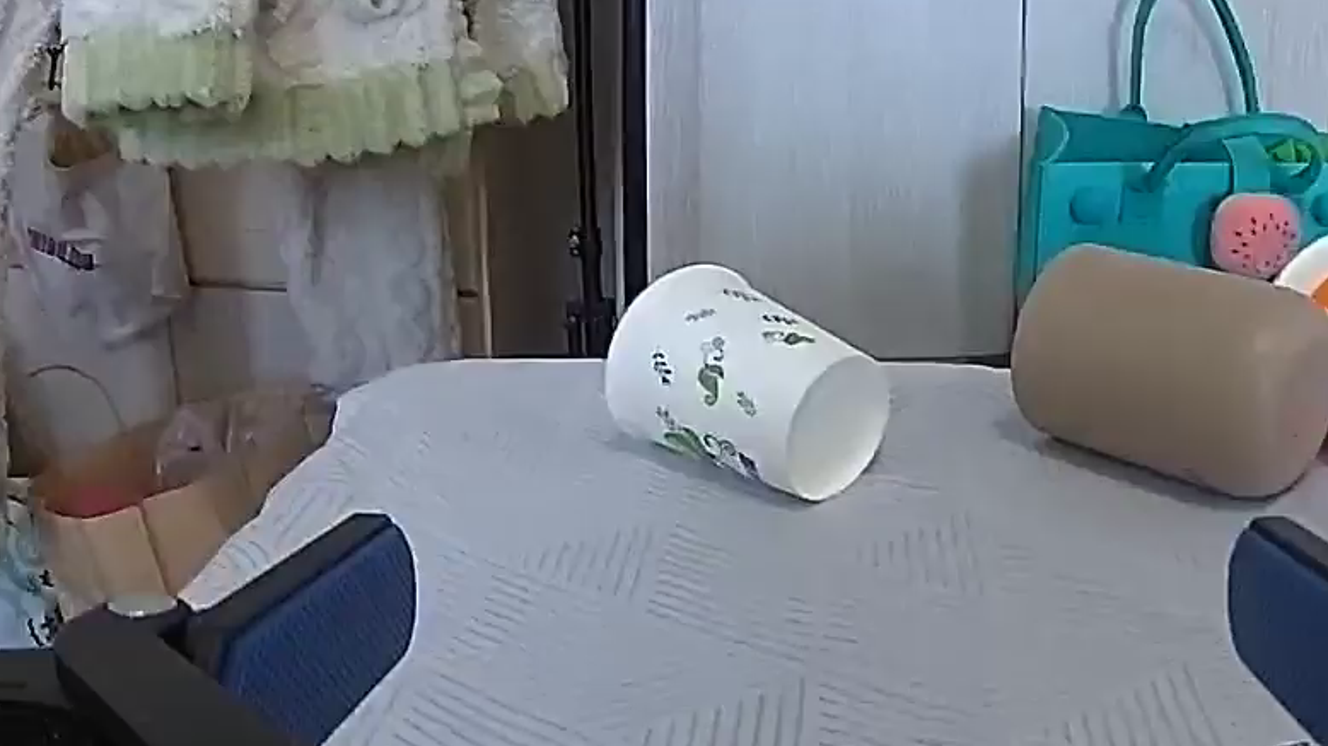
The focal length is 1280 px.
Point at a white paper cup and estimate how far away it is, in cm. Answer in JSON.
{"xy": [710, 373], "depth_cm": 41.9}
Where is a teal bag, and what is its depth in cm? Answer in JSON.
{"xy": [1129, 181], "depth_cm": 95.6}
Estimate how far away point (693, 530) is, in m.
0.394
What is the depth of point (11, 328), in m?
1.254
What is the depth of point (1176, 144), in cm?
100.9
